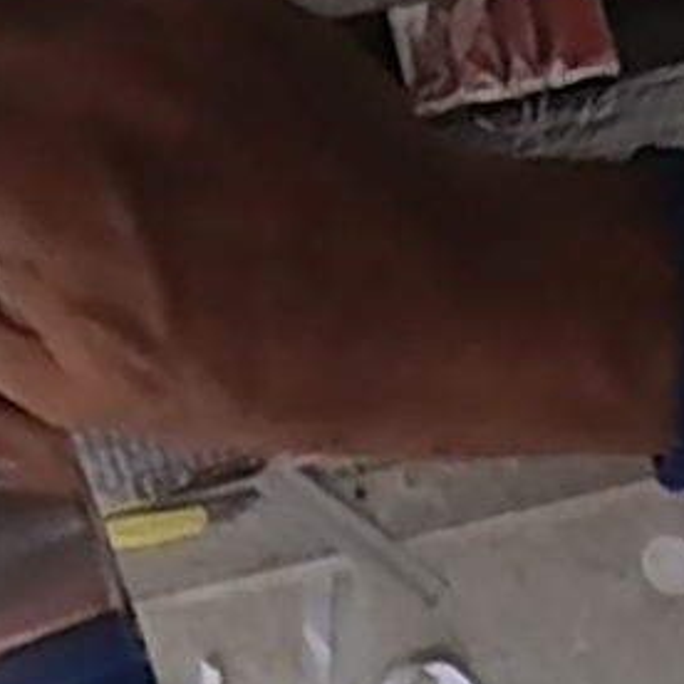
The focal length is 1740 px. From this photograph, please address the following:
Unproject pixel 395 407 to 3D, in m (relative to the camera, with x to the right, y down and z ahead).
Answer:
(0.010, 0.012, 0.332)

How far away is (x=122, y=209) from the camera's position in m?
0.309

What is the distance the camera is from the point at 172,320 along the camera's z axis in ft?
1.040

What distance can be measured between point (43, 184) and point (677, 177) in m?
0.127

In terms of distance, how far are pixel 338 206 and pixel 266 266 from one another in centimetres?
1.7

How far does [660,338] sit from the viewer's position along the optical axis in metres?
0.332

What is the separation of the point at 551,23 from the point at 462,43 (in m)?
0.021

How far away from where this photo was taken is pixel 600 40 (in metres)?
0.385

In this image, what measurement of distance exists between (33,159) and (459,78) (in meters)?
0.112

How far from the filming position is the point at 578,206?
0.340 meters

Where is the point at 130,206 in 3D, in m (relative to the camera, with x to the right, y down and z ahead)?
(-0.038, -0.024, 0.310)

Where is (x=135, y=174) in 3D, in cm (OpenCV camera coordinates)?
(-3.7, -3.0, 30.9)

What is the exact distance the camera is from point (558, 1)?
384 mm

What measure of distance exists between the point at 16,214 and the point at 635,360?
0.392 feet

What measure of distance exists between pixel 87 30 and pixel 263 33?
0.122ft

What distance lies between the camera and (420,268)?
1.053 feet

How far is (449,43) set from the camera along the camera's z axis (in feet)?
1.242

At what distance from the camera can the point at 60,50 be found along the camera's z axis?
309mm
